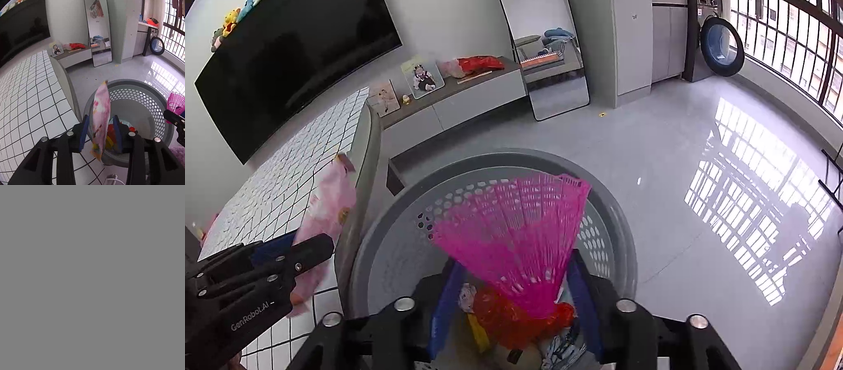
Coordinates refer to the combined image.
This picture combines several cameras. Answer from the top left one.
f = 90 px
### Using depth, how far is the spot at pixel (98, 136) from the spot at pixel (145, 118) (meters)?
0.297

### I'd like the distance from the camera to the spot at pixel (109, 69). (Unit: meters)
1.498

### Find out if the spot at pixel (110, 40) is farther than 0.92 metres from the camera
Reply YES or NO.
YES

